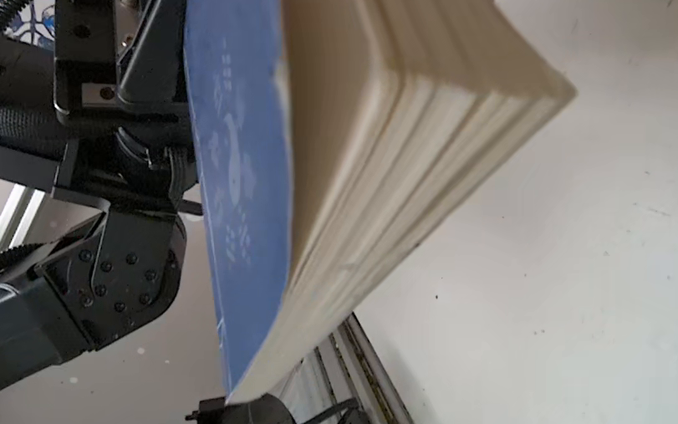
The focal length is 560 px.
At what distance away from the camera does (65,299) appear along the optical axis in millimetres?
317

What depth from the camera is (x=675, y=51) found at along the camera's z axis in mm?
339

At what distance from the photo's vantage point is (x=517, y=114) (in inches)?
2.93

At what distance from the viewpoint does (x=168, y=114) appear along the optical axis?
0.846 feet

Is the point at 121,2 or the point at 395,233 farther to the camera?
the point at 121,2

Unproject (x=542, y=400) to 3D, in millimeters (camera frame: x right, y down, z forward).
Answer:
(123, 105, 341)

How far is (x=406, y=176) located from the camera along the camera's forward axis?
0.263 feet

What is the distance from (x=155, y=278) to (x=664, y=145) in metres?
0.302

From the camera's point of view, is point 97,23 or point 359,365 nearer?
point 97,23

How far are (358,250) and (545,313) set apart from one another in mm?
304

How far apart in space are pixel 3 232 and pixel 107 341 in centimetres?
38.4

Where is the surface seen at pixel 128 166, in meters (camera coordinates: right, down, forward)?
(-0.110, -0.024, 0.304)

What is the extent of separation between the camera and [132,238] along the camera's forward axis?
0.313 meters

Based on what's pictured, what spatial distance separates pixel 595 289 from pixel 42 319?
313 millimetres

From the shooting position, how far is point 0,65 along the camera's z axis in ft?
0.974

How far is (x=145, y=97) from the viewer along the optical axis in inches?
9.02

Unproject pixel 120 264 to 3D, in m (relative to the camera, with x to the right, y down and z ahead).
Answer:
(-0.117, 0.026, 0.315)

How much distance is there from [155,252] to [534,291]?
0.244 m

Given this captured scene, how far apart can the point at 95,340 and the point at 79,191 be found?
0.078 m

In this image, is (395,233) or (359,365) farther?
(359,365)

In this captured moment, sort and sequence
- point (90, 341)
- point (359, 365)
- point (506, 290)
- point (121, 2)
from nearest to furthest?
point (121, 2) → point (90, 341) → point (506, 290) → point (359, 365)

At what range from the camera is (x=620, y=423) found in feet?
0.936

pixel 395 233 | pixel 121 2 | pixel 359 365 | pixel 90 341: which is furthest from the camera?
pixel 359 365
